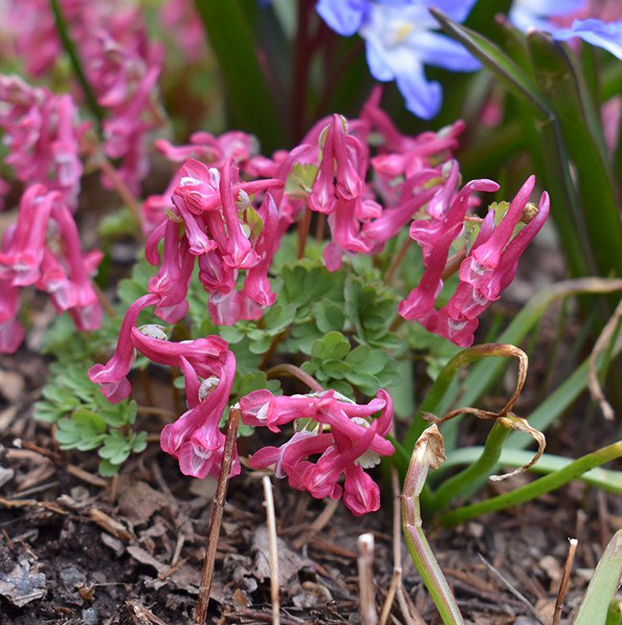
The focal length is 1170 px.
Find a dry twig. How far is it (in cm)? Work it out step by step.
Pixel: (273, 546)
Opposite edges: (267, 476), (277, 623)
Apparent size = √((277 - 267)² + (623 - 476)²) = 147 px
Physical size ≈ 2.7 cm
Depth = focal length · physical size / apparent size = 1170 · 2.7 / 147 = 21.5 cm
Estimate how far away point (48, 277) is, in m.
0.26
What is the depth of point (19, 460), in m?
0.27
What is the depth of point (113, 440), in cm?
24.5
